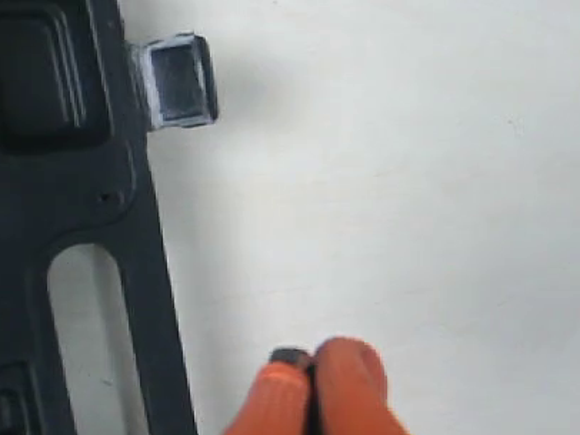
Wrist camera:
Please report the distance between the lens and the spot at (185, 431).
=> The z-distance from the camera to the spot at (185, 431) is 20.7 centimetres.
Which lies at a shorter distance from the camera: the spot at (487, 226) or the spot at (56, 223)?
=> In this photo, of the spot at (487, 226) and the spot at (56, 223), the one closer to the camera is the spot at (56, 223).
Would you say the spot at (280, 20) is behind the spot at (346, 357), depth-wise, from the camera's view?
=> Yes.
